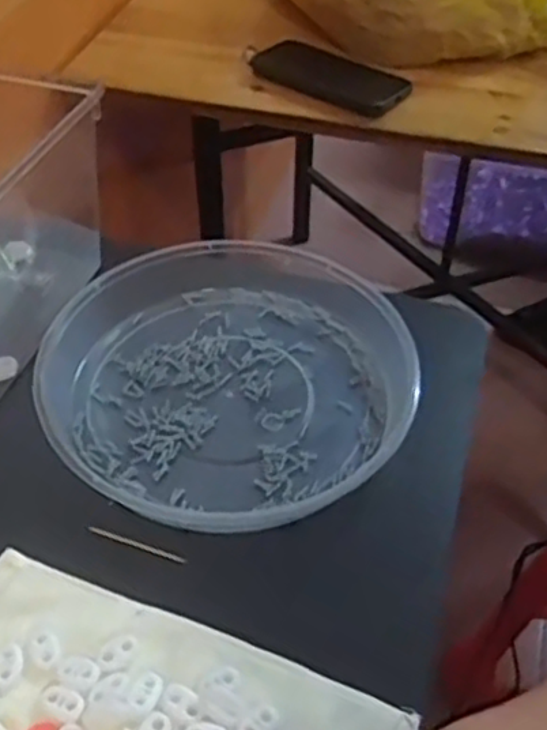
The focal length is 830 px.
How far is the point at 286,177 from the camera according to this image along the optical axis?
1752mm

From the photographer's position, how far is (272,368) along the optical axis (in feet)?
1.848

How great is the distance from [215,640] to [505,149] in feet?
1.891

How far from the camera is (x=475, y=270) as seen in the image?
6.258 ft

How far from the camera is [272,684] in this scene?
0.412 meters

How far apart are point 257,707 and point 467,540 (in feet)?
3.588

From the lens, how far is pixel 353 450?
518mm

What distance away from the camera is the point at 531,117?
0.830 meters

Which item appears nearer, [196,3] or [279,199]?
[196,3]

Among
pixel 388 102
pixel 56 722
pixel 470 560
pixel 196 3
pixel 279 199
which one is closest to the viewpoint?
pixel 56 722

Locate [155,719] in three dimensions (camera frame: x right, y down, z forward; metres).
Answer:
(-0.056, 0.168, 0.396)

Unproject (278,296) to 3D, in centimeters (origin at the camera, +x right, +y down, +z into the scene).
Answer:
(0.3, -5.1, 61.0)

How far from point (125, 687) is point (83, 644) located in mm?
34

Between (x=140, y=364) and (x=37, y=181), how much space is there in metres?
0.170

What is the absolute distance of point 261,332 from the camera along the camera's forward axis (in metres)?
0.586

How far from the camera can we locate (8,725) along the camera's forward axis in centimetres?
39.7

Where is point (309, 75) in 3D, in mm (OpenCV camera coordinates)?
(38, -311, 878)

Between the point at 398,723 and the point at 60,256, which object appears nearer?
the point at 398,723

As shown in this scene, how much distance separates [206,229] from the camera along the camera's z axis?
4.111ft

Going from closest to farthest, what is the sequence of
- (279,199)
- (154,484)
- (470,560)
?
1. (154,484)
2. (470,560)
3. (279,199)

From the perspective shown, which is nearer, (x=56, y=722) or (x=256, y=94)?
(x=56, y=722)

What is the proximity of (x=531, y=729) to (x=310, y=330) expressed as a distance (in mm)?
299

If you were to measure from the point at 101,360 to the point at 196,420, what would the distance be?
0.085m
